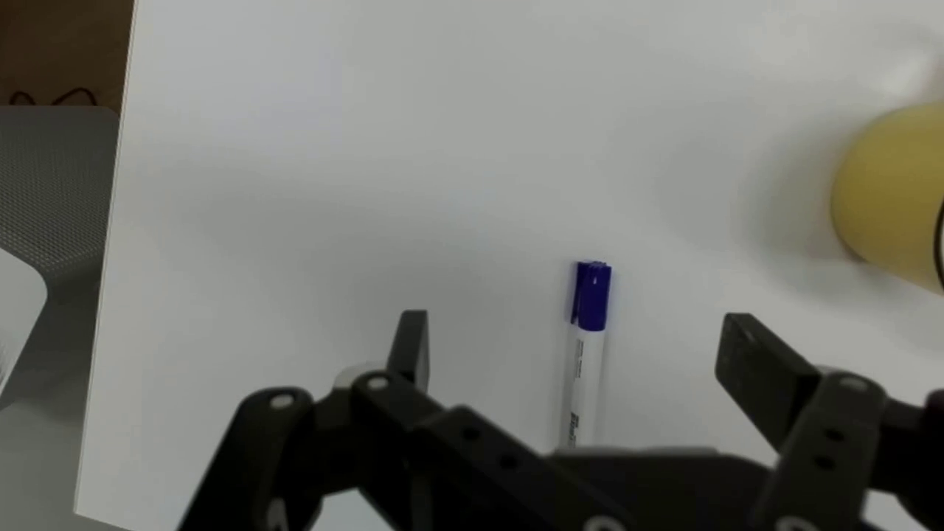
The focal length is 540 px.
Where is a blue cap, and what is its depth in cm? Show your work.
Location: (591, 292)
Endpoints: (587, 330), (594, 261)
Span in the image = √((594 − 587)² + (330 − 261)²) = 69 px
Actual span ≈ 4.0 cm
Depth = focal length × actual span / span in the image = 540 × 4.0 / 69 = 31.3 cm
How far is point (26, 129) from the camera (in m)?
0.801
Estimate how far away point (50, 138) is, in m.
0.814
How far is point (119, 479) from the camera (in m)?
0.375
